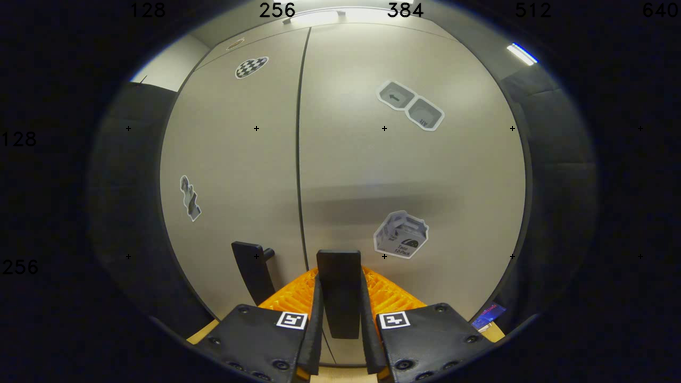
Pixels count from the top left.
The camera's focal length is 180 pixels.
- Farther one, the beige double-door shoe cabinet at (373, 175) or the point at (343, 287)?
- the beige double-door shoe cabinet at (373, 175)
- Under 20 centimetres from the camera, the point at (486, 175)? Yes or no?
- yes
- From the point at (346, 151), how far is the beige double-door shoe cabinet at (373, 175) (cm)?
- 3.0 centimetres
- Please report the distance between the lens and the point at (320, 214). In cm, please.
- 13.7 centimetres
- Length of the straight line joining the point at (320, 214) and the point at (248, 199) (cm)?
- 7.1 centimetres
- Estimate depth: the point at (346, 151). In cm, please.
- 13.1 centimetres
